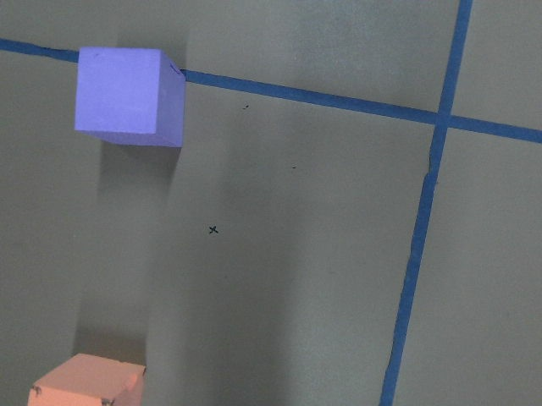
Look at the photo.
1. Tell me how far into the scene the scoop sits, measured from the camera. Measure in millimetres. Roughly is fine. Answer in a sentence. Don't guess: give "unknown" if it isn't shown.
unknown
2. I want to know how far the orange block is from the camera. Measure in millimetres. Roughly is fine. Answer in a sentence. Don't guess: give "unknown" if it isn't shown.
It's about 281 millimeters away.
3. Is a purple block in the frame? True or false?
True.
